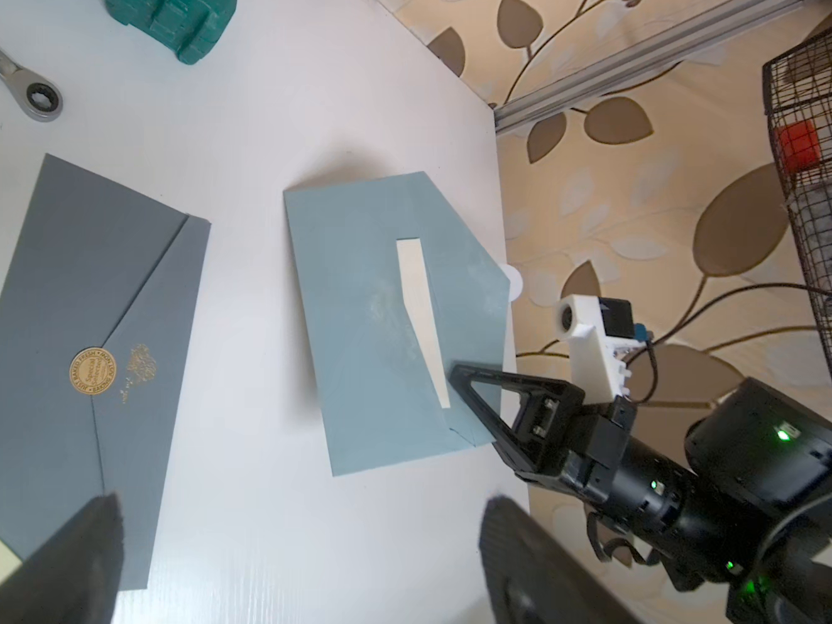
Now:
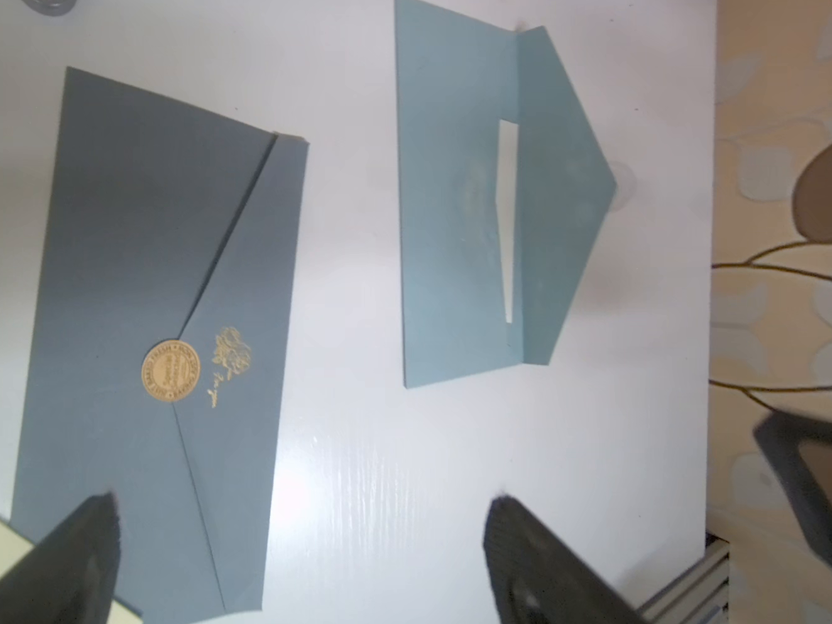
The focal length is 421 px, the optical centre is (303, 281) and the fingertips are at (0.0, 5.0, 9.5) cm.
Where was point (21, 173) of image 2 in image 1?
[1, 216]
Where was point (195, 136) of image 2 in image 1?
[130, 209]
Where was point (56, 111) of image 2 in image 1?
[33, 180]
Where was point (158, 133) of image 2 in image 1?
[103, 203]
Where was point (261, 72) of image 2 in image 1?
[181, 175]
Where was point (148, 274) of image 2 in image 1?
[83, 297]
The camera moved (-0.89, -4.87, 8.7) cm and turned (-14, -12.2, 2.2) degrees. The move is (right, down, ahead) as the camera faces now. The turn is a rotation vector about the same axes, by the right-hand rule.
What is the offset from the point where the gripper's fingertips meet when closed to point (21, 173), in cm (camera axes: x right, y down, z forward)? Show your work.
In image 1: (1, 216)
Lens distortion: small
With the camera's turn undone = (1, 216) rotated by (14, 12.2, -2.2) degrees = (103, 129)
Disparity in x = 103 − 21 = 82 px
Pixels from centre = 103 − 303 = -200 px
Depth = (focal length × move right − pixels from centre × move ahead) ÷ disparity = (421 × (-0.89) − (-200) × 8.7) ÷ 82 = (-374.69 − (-1740)) ÷ 82 = 1365.31 ÷ 82 = 16.7 cm
Right of the camera ≈ -11.2 cm
Down from the camera ≈ -4.0 cm
Offset = (right, down, depth) − fingertips = (-11.2, -4.0, 16.7) − (0.0, 5.0, 9.5) = (-11.2, -9.0, 7.2) cm
Between the fingers? no
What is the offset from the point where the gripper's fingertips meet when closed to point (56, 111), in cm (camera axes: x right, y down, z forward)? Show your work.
In image 1: (33, 180)
Lens distortion: small
With the camera's turn undone = (33, 180) rotated by (14, 12.2, -2.2) degrees = (124, 89)
Disparity in x = 124 − 56 = 68 px
Pixels from centre = 124 − 303 = -179 px
Depth = (focal length × move right − pixels from centre × move ahead) ÷ disparity = (421 × (-0.89) − (-179) × 8.7) ÷ 68 = (-374.69 − (-1557.3)) ÷ 68 = 1182.61 ÷ 68 = 17.4 cm
Right of the camera ≈ -10.2 cm
Down from the camera ≈ -6.6 cm
Offset = (right, down, depth) − fingertips = (-10.2, -6.6, 17.4) − (0.0, 5.0, 9.5) = (-10.2, -11.6, 7.9) cm
Between the fingers? no
